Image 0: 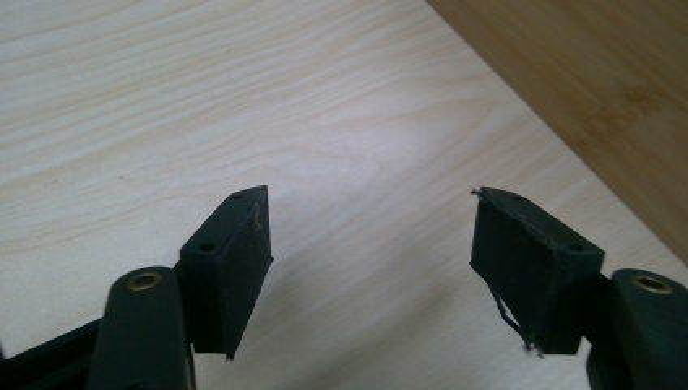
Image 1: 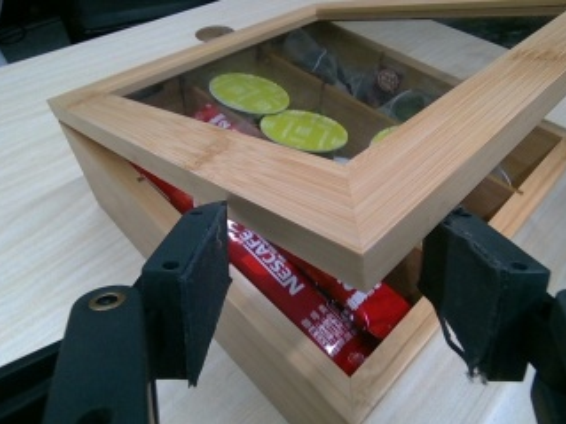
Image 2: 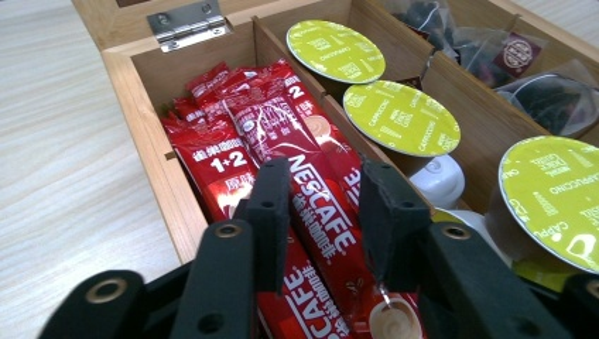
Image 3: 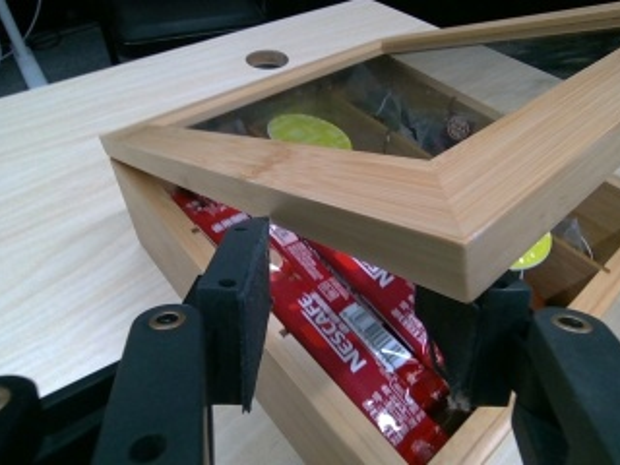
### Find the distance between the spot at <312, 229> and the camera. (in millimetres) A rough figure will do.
100 mm

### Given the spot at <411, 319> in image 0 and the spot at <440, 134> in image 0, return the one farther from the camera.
the spot at <440, 134> in image 0

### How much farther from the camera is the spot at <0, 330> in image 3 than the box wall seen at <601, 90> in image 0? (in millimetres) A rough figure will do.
125 mm

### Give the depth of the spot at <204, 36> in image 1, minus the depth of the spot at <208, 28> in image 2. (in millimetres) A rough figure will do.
311 mm

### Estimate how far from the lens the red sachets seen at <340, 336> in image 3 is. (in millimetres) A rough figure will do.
175 mm

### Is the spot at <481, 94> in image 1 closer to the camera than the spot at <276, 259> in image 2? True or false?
false

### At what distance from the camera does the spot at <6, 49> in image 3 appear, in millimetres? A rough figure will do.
1777 mm

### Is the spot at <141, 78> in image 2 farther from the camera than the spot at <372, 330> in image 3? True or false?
false

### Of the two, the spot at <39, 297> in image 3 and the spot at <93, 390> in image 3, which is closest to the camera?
the spot at <93, 390> in image 3

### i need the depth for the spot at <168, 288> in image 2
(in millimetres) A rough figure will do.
66 mm

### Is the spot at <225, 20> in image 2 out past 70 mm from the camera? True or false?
true

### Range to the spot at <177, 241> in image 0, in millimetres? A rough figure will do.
119 mm

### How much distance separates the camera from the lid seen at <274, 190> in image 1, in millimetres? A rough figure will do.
100 mm

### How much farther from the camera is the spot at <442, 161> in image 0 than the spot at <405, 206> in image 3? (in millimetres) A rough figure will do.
53 mm

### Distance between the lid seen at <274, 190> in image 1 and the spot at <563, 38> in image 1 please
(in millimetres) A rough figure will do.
156 mm

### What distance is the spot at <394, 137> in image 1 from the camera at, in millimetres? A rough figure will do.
111 mm

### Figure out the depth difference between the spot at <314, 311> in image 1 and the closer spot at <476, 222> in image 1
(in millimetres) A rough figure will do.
74 mm

